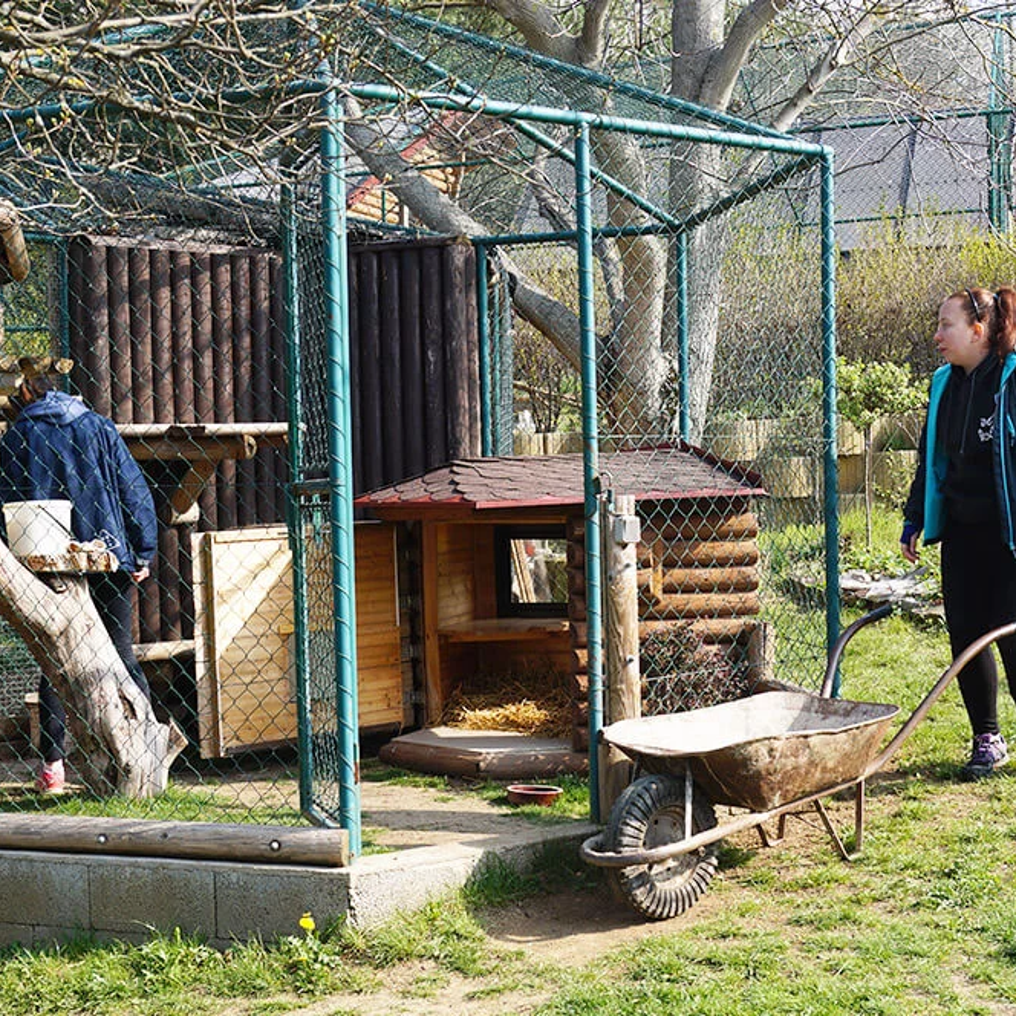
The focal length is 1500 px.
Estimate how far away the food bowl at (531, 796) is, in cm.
597.7
